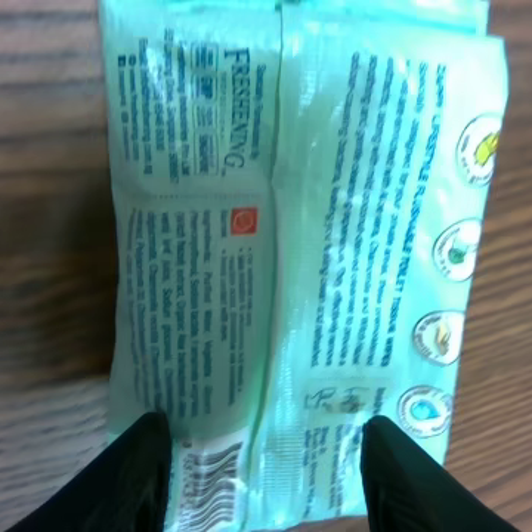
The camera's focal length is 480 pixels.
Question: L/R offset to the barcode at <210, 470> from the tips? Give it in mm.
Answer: Left 12 millimeters.

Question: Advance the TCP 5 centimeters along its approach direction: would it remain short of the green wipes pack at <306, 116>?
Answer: Nope.

